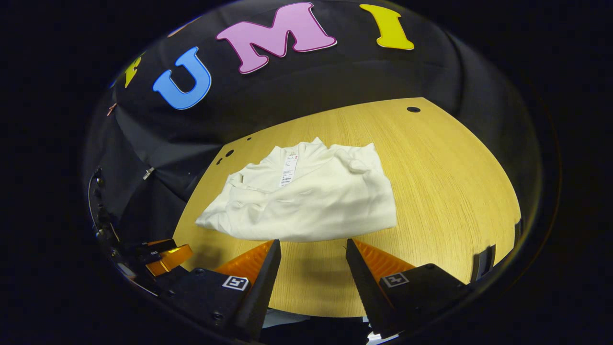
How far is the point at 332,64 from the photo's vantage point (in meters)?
0.396

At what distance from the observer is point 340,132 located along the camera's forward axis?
0.464 metres

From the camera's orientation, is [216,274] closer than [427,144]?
Yes

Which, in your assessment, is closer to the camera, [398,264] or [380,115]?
[398,264]

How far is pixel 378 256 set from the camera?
0.102m

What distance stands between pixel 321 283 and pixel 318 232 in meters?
0.102

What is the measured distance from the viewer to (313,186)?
0.310 m

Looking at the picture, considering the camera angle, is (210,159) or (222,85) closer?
(222,85)

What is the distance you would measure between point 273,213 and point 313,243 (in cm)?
10.6

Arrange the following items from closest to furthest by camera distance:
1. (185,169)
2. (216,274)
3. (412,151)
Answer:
1. (216,274)
2. (412,151)
3. (185,169)

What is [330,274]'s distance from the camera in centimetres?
19.4

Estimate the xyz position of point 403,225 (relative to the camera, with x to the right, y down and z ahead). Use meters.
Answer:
(0.161, 0.094, 0.208)

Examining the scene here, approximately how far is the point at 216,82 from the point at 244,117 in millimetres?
228

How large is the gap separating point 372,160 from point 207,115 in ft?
2.183

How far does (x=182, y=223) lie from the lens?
42.1cm

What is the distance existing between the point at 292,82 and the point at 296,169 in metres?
0.378

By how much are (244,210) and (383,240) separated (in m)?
0.289

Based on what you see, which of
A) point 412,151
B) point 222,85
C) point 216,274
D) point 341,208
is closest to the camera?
point 216,274

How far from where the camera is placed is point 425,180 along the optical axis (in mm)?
245

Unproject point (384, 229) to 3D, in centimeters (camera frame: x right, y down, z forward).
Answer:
(12.8, 10.0, 21.8)

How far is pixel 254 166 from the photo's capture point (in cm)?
45.8

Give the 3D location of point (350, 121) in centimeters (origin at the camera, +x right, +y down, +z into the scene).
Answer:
(15.1, -21.8, 49.5)

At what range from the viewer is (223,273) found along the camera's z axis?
0.257 feet
